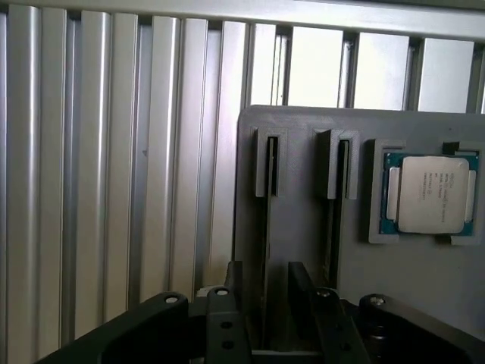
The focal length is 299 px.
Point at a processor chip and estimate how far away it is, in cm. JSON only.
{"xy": [427, 194], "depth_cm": 16.0}
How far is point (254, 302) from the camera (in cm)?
17.6
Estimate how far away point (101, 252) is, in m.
0.18
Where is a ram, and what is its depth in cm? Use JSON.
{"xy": [267, 220], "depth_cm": 16.4}
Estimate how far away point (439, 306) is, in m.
0.18
